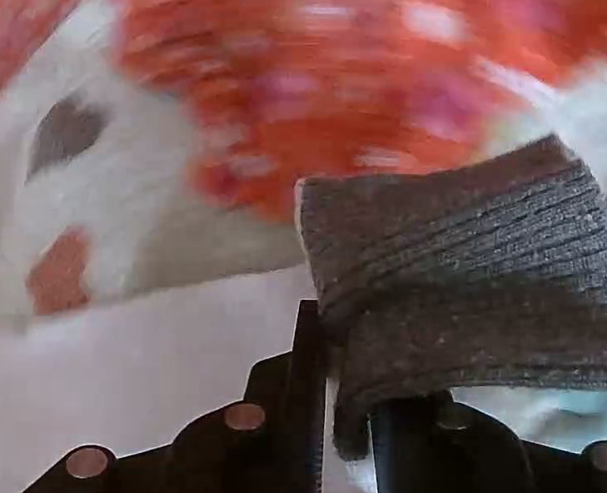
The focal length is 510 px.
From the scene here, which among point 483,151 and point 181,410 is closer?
point 483,151

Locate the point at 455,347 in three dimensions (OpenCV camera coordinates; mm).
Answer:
(26, 18, 86)

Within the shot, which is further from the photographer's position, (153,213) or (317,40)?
(153,213)

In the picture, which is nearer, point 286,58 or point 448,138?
point 448,138

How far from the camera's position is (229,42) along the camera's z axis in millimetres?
256

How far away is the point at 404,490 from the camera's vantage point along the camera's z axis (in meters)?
0.071

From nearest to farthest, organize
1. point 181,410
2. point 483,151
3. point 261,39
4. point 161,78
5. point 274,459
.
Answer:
point 274,459
point 483,151
point 181,410
point 261,39
point 161,78

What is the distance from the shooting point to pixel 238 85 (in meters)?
0.245

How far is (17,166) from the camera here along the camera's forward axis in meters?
0.337

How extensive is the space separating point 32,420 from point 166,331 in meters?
0.104

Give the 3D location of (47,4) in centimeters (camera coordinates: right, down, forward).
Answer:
(-25.5, -22.4, 41.1)

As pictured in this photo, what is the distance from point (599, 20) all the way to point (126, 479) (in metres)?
0.188

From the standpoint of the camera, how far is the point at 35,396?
0.246 m

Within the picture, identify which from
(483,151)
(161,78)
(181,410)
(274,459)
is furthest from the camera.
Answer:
(161,78)

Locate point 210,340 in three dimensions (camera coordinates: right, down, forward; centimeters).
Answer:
(-4.0, 4.0, 21.5)

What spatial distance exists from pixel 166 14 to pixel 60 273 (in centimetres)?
17.0

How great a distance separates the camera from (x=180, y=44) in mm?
283

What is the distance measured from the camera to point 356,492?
0.160m

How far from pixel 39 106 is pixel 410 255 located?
373 millimetres

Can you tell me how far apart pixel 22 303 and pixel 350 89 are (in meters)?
0.228

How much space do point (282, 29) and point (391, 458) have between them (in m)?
0.203

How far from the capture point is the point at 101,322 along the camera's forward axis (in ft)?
0.811

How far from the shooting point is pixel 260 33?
24.1 centimetres
